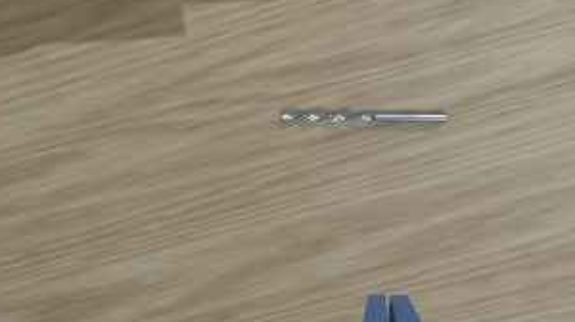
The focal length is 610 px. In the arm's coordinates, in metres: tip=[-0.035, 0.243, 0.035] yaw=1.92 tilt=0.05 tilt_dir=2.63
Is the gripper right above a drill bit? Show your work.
Drill bit: at (370, 115)
Where the gripper would land: (349, 101)
Offset right in the image ~ 0.008 m
Offset up in the image ~ -0.004 m
Image right, in the arm's axes = (cos(yaw), sin(yaw)) = (cos(1.92), sin(1.92)) = (-0.342, 0.940)
Image up, in the arm's axes = (-sin(yaw), cos(yaw)) = (-0.940, -0.342)
Move = offset right * image right + offset up * image up = 0.008 * (-0.342, 0.940) + (-0.004) * (-0.940, -0.342) = (0.001, 0.009) m
Goal = tip + move = (-0.035, 0.243) + (0.001, 0.009) = (-0.034, 0.252) m
Distance to move = sqrt(0.001**2 + 0.009**2) = 0.009 m
Lined up (within 0.02 m)? 0.009 < 0.02, so yes
